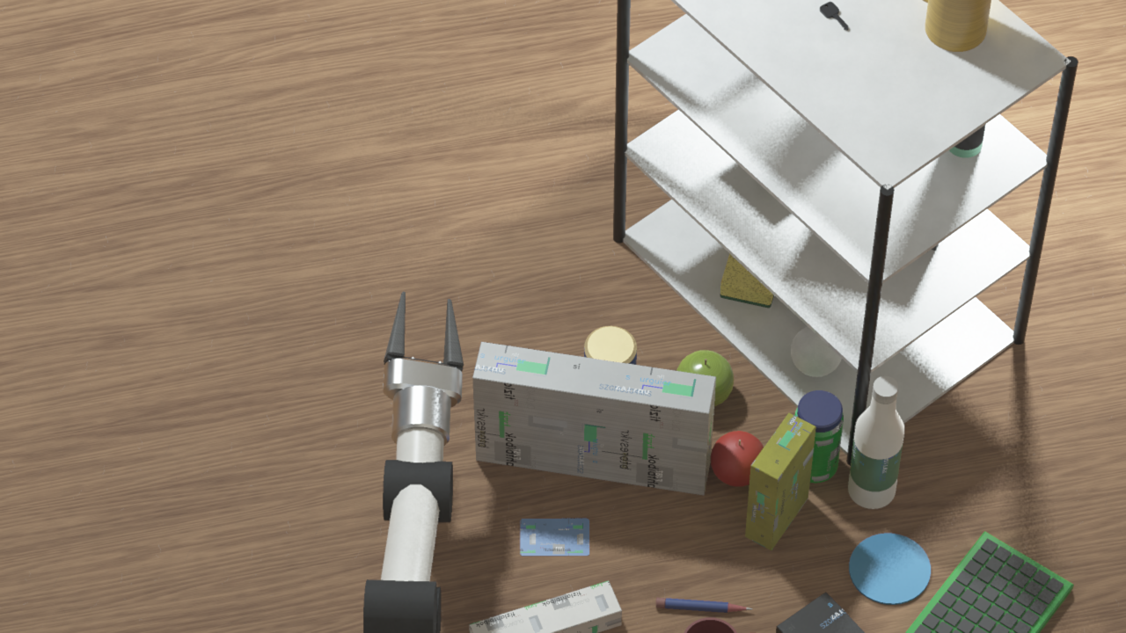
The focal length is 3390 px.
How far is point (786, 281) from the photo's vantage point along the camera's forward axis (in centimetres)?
421.4

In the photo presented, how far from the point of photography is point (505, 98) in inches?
182.28

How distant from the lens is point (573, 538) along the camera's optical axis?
4.225 m

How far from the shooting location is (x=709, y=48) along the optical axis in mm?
4188

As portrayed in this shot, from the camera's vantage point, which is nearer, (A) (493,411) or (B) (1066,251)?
(A) (493,411)

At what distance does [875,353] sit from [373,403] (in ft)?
2.158

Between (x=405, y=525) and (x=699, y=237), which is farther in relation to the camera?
(x=699, y=237)

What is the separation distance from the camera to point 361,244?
176.69 inches

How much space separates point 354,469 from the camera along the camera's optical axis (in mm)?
4285

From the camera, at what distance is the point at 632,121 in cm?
460.7

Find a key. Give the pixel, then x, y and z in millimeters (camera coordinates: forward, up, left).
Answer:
[832, 12], at (3972, 356, -316)

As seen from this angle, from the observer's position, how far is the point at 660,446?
4187 mm

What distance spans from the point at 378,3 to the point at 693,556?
3.254 ft

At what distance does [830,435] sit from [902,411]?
178 mm

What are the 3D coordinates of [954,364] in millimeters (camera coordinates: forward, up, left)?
(4368, -62, -505)

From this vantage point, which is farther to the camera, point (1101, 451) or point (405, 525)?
point (1101, 451)

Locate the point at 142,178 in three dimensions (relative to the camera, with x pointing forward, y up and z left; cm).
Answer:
(455.3, 18.6, 56.5)

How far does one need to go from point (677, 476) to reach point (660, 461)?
38 mm
